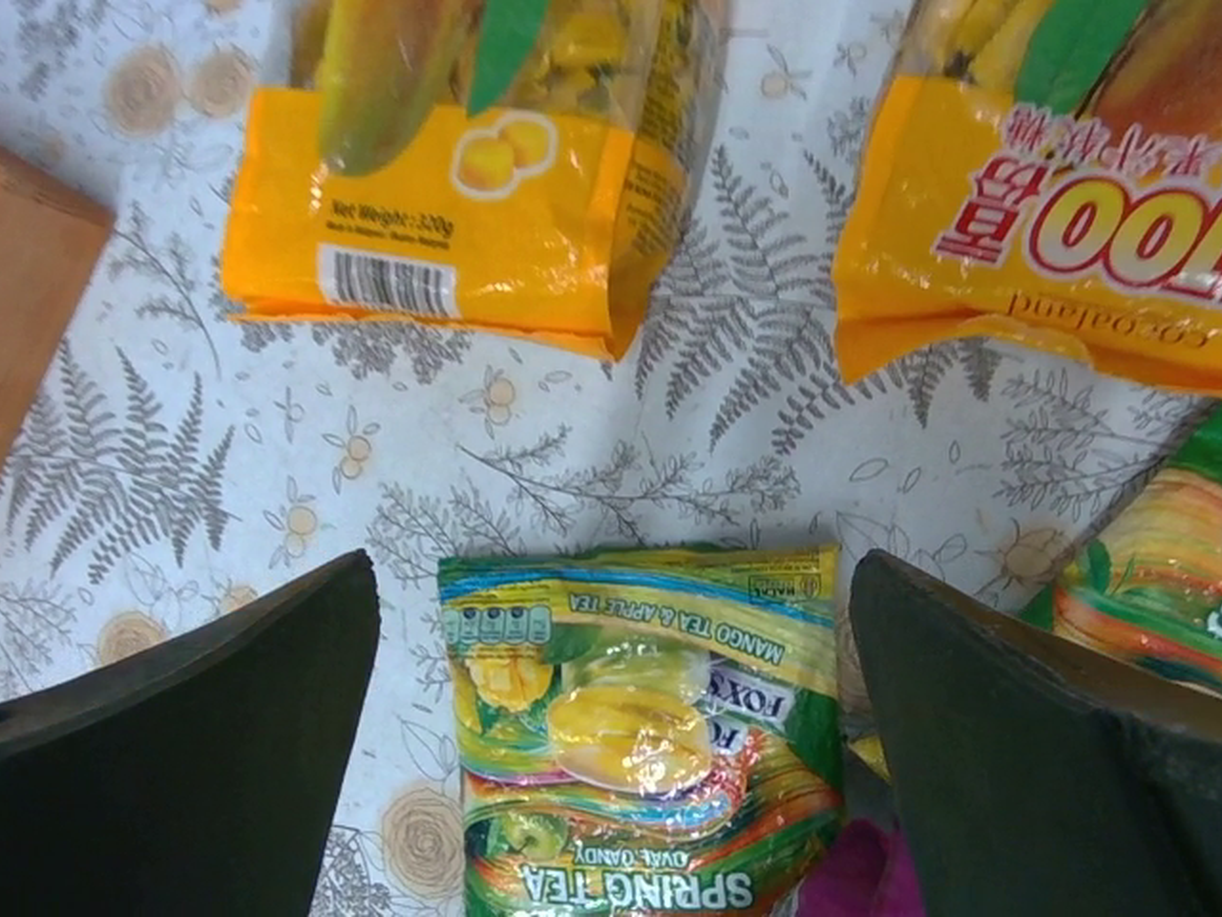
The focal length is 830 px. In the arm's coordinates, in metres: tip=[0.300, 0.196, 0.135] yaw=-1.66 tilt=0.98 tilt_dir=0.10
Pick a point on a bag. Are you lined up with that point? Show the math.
Bag: pixel (464, 191)
Going straight down, the gripper lands at: (718, 552)
Error right in the picture: about -0.062 m
Error up in the picture: about 0.104 m
Picture right, in the arm's axes = (cos(yaw), sin(yaw)) = (cos(-1.66), sin(-1.66)) = (-0.089, -0.996)
Picture up, in the arm's axes = (-sin(yaw), cos(yaw)) = (0.996, -0.089)
Move = error right * picture right + error up * picture up = -0.062 * (-0.089, -0.996) + 0.104 * (0.996, -0.089) = (0.109, 0.052) m
Goal = tip + move = (0.300, 0.196) + (0.109, 0.052) = (0.409, 0.248) m
Distance to move = sqrt(0.109^2 + 0.052^2) = 0.121 m
Lined up (within 0.02 m)? 0.121 >= 0.02, so no
